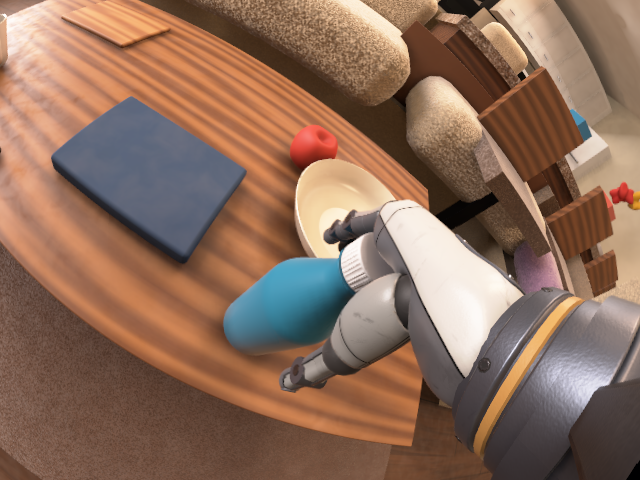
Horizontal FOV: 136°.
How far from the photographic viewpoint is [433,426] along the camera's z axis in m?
0.936

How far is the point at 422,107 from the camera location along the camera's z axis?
29.64 inches

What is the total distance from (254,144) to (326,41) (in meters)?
0.423

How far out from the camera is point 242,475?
0.502 m

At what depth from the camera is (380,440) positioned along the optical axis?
30.8 cm

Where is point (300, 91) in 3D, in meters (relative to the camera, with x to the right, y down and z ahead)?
(-0.048, -0.364, 0.591)

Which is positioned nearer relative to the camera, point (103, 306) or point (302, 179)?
point (103, 306)

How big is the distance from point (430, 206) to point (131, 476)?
5.317 ft

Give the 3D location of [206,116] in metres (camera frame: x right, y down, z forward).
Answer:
(-0.191, -0.207, 0.393)

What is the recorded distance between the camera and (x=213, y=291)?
0.288 m

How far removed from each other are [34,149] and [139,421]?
611mm

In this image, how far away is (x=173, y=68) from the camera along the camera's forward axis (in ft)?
1.300

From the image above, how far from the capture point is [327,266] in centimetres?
16.4

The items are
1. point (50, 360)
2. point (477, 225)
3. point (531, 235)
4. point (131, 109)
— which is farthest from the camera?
point (477, 225)

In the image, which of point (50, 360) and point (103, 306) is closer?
point (103, 306)

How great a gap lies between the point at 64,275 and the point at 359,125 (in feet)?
3.828

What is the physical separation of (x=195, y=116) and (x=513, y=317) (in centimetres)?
46.9

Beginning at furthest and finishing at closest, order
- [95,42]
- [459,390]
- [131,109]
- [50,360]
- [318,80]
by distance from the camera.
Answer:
[318,80] > [50,360] > [95,42] > [131,109] > [459,390]

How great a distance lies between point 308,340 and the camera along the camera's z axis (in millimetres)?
181

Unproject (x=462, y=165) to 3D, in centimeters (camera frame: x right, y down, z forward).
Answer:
(45.3, -23.7, 75.3)

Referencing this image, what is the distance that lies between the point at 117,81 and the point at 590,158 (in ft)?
13.834

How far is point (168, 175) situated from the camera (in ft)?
0.931
